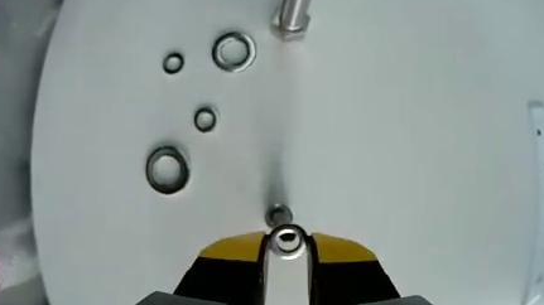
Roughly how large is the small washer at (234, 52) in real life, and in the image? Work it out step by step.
Actual span ≈ 3.4 cm
Edge pixels: (212, 52), (255, 52)
Span in the image = 255 − 212 = 43 px
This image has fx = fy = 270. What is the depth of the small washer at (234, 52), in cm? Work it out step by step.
Distance = focal length × actual span / span in the image = 270 × 3.4 / 43 = 21.3 cm
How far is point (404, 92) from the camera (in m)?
0.21
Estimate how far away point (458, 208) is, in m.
0.20
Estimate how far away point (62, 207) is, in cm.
16.9
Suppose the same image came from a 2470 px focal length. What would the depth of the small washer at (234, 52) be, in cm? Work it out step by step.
Distance = focal length × actual span / span in the image = 2470 × 3.4 / 43 = 195.3 cm
